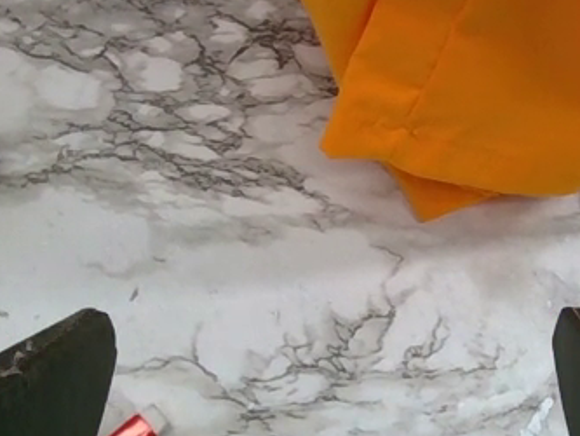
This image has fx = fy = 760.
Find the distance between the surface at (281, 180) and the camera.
380 millimeters
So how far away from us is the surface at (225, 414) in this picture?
333 millimeters
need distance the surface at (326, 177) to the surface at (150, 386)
132 millimeters
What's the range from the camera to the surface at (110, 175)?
371 millimeters
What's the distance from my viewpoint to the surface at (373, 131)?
309 millimeters
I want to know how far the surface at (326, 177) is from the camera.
384 millimeters
